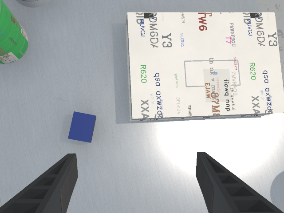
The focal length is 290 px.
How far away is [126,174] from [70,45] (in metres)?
0.172

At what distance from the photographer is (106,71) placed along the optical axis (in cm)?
36.1

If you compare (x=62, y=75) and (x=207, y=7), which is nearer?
(x=62, y=75)

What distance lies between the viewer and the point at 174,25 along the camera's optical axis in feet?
1.121

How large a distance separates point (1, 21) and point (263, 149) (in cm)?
32.9

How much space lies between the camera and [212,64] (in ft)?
1.118

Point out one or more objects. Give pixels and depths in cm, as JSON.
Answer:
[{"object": "book", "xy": [203, 65], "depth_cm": 33.9}, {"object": "block", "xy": [82, 127], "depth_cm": 32.4}]

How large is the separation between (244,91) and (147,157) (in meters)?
0.138

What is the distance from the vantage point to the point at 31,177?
1.100ft

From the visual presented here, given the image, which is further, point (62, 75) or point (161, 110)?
point (62, 75)

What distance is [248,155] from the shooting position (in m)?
0.368

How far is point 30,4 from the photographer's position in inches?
13.88

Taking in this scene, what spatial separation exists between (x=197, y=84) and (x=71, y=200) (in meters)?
0.196

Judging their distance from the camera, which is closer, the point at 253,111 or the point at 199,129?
the point at 253,111

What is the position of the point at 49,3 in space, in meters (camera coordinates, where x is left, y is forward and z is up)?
(0.116, 0.364, 0.128)

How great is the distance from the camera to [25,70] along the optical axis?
13.79 inches

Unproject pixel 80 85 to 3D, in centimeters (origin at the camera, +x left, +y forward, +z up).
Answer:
(7.4, 35.6, 2.6)

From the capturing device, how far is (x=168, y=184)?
0.352 meters
